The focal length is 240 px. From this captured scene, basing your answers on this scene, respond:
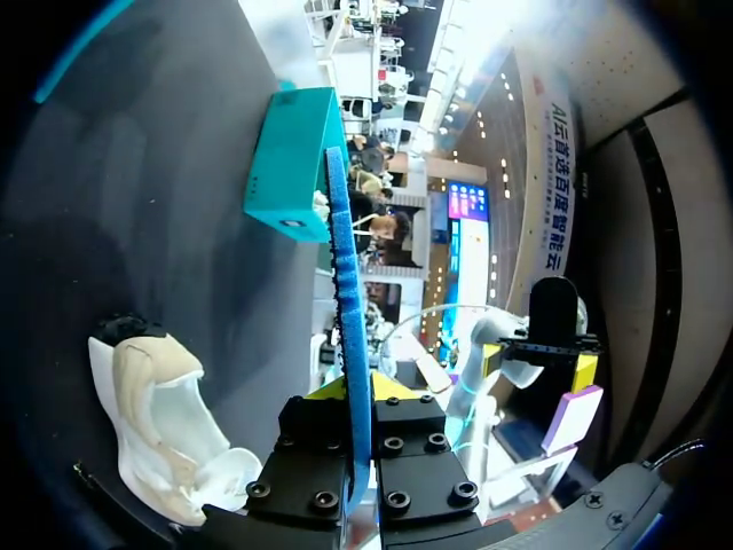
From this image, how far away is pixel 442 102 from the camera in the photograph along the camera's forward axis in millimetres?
5047

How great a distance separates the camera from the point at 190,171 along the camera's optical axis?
237mm

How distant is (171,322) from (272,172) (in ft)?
1.01

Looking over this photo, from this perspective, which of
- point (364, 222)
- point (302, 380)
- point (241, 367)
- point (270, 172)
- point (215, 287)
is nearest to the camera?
point (215, 287)

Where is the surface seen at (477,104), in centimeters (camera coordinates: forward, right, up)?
(520.1, 332.9, 520.1)

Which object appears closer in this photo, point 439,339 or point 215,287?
point 215,287

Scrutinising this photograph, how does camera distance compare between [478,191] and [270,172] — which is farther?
[478,191]

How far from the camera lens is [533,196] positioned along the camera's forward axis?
454.2 centimetres

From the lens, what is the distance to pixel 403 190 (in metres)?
6.05

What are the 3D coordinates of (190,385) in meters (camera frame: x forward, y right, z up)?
(0.171, -0.165, -0.100)

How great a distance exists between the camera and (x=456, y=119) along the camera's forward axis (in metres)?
5.49

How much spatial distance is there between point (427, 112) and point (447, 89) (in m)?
0.92

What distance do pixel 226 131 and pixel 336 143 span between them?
416 millimetres

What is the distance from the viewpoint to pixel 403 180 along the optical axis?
19.736ft

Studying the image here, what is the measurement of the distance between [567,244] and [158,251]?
23.520 ft

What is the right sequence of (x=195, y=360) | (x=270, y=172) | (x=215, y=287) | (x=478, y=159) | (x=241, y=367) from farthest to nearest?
1. (x=478, y=159)
2. (x=241, y=367)
3. (x=270, y=172)
4. (x=215, y=287)
5. (x=195, y=360)

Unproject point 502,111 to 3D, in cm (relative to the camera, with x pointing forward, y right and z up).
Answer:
(474.2, 386.2, 473.6)

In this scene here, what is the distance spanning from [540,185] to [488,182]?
1735 millimetres

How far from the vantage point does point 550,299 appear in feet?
0.73

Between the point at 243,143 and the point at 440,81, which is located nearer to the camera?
the point at 243,143

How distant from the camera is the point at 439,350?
20.399 feet

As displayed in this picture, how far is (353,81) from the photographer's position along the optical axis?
1.04 metres

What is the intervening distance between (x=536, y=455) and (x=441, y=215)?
6132mm
